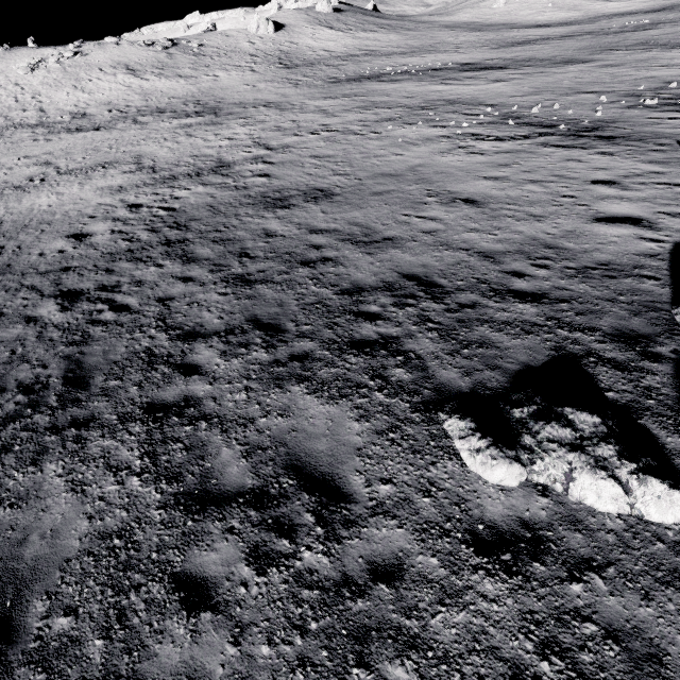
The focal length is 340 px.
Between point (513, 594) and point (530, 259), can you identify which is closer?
point (513, 594)

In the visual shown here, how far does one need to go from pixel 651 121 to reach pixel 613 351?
59.9 feet

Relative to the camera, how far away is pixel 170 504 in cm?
494

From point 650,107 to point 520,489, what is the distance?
25.0 meters

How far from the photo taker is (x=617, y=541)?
159 inches

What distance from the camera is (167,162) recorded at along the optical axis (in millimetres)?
20734

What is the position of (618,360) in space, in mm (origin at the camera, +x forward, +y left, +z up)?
(6238, -5117, -380)

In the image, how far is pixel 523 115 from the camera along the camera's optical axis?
65.8ft

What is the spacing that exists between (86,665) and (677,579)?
21.2 ft

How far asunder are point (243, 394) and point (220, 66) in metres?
54.3

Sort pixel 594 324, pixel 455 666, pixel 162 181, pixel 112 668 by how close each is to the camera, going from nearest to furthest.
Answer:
pixel 455 666 → pixel 112 668 → pixel 594 324 → pixel 162 181

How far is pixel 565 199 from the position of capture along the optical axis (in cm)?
1184

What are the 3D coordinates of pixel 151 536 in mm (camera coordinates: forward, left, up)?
(4621, 2563, -2664)

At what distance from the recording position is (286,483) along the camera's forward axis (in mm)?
5023

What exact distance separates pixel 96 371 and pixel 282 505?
5.35 m

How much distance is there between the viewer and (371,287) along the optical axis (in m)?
8.89

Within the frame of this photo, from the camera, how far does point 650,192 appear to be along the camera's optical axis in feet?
37.7

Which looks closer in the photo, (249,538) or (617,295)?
(249,538)

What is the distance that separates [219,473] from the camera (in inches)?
207

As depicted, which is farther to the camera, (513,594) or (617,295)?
(617,295)

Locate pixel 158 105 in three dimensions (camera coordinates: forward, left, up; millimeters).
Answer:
(33438, 17816, 23041)

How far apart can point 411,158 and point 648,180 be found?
928cm

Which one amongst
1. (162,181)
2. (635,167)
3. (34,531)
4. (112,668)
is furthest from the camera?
(162,181)
